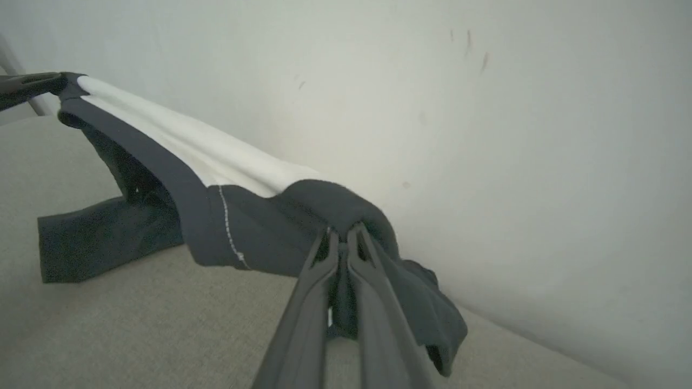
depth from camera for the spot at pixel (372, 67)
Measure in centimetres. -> 25.6
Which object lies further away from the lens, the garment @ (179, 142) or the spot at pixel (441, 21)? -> spot at pixel (441, 21)
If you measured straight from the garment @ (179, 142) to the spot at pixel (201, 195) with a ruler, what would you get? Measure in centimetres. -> 4.3
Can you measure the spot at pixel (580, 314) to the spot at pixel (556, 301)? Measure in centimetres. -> 3.8
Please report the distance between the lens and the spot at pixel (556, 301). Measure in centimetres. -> 34.9
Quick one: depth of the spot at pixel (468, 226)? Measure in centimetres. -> 32.8
